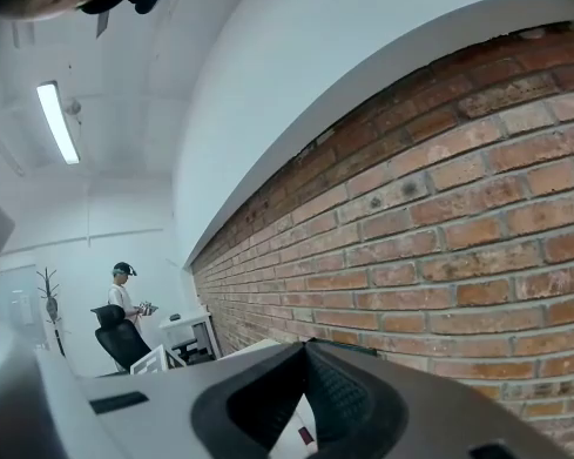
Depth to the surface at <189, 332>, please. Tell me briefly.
Close to 90.4 inches.

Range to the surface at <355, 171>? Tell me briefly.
Maybe 17.2 inches.

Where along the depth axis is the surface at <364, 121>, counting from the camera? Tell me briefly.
Maybe 16.0 inches.

